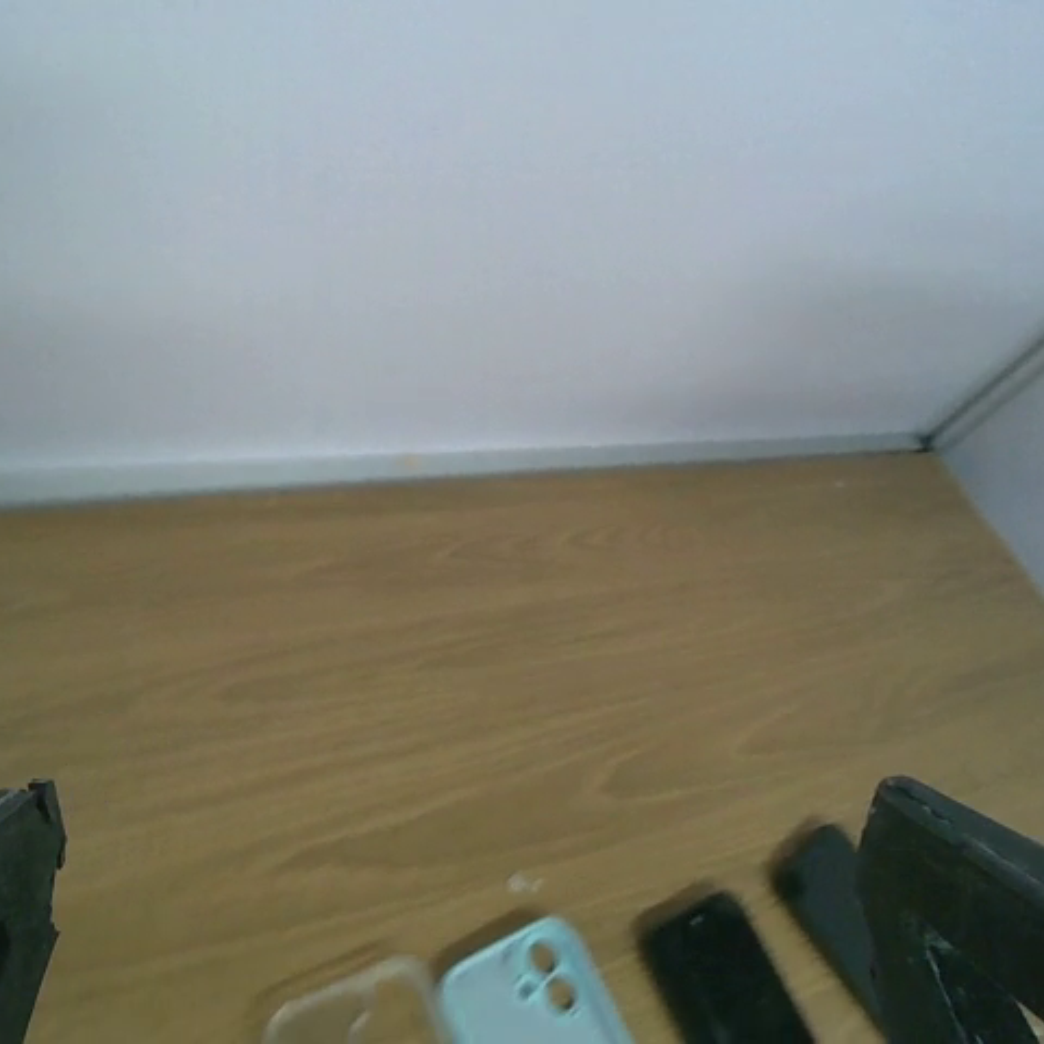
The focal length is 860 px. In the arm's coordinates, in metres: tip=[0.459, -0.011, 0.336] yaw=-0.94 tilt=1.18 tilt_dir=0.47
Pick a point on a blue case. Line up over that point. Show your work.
Blue case: at (533, 984)
Spot straight below the gripper: below the image
Gap right in the image ≈ 0.162 m
Gap up in the image ≈ 0.061 m
Image right, in the arm's axes = (cos(yaw), sin(yaw)) = (cos(-0.94), sin(-0.94)) = (0.590, -0.808)
Image up, in the arm's axes = (-sin(yaw), cos(yaw)) = (0.808, 0.590)
Move = gap right * image right + gap up * image up = 0.162 * (0.590, -0.808) + 0.061 * (0.808, 0.590) = (0.145, -0.095) m
Target = tip + move = (0.459, -0.011) + (0.145, -0.095) = (0.604, -0.106) m
Length of the move = sqrt(0.145^2 + (-0.095)^2) = 0.173 m
Lined up already (within 0.02 m)? 0.173 >= 0.02, so no
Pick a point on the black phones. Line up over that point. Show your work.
Black phones: at (716, 968)
Spot straight below the gripper: below the image
Gap right in the image ≈ 0.265 m
Gap up in the image ≈ 0.074 m
Image right, in the arm's axes = (cos(yaw), sin(yaw)) = (cos(-0.94), sin(-0.94)) = (0.590, -0.808)
Image up, in the arm's axes = (-sin(yaw), cos(yaw)) = (0.808, 0.590)
Move = gap right * image right + gap up * image up = 0.265 * (0.590, -0.808) + 0.074 * (0.808, 0.590) = (0.216, -0.170) m
Target = tip + move = (0.459, -0.011) + (0.216, -0.170) = (0.675, -0.181) m
Length of the move = sqrt(0.216^2 + (-0.170)^2) = 0.275 m
Lined up already (within 0.02 m)? 0.275 >= 0.02, so no
